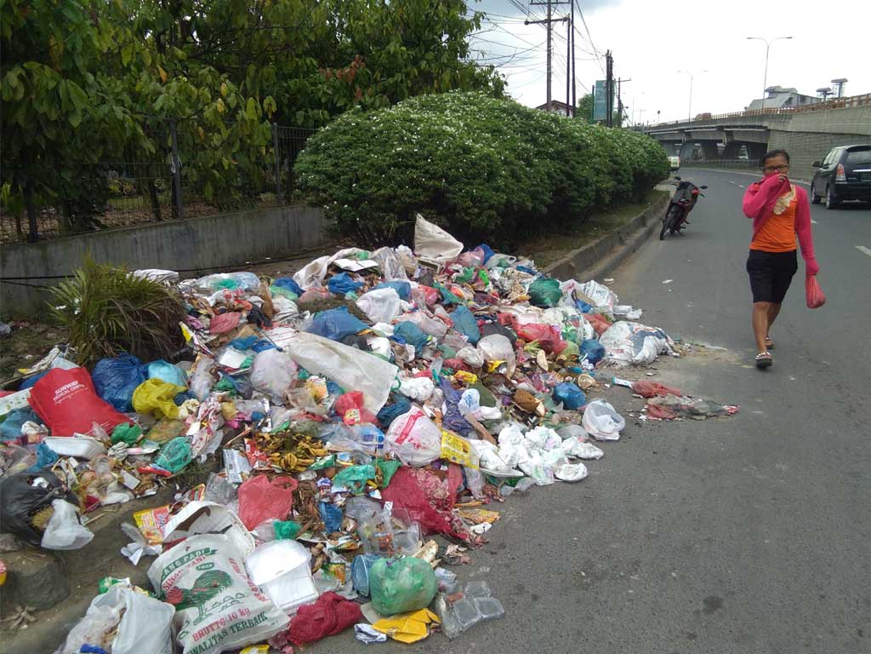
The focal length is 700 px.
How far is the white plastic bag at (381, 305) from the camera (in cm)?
568.4
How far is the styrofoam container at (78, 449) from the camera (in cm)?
335.7
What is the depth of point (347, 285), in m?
6.121
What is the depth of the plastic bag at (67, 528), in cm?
279.5
